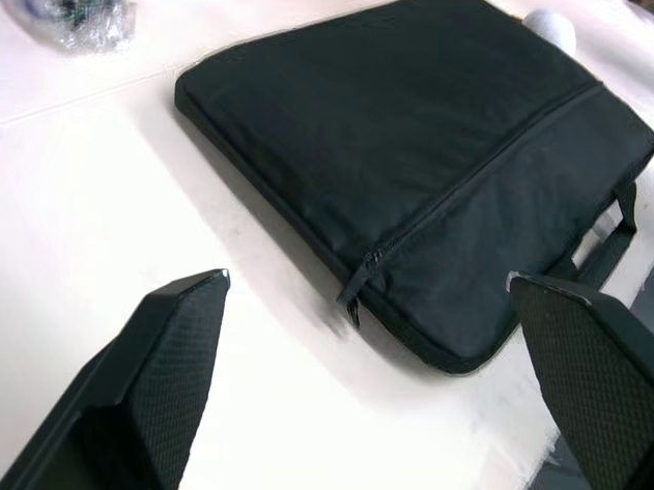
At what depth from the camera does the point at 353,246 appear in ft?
0.759

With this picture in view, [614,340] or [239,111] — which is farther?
[239,111]

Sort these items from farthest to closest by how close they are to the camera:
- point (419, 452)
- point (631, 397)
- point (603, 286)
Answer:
point (603, 286), point (419, 452), point (631, 397)

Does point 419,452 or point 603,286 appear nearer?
point 419,452

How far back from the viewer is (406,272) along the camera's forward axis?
22.6cm

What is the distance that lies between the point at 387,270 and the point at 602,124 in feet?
0.889

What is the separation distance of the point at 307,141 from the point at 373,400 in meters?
0.165

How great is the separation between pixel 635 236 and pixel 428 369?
25.0 cm

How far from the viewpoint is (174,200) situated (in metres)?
0.273

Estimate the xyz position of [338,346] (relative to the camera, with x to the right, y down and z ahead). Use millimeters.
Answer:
(7, 60, 242)

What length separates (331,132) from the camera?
276mm

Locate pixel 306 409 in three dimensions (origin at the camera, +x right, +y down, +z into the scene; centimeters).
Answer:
(-1.1, 8.8, 21.9)

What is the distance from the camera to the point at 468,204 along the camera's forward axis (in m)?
0.260

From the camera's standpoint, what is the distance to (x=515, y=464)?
0.226 metres

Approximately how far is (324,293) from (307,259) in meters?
0.026

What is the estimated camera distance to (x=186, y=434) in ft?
0.248

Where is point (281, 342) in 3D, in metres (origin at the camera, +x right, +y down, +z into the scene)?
(-0.026, 0.056, 0.236)

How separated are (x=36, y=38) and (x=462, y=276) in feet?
1.208

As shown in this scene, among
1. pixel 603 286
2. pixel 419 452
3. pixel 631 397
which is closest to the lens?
pixel 631 397

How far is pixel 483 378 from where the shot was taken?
0.250 m

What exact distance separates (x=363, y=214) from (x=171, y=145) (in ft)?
0.517

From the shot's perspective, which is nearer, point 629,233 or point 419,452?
point 419,452

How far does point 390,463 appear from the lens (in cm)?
21.3
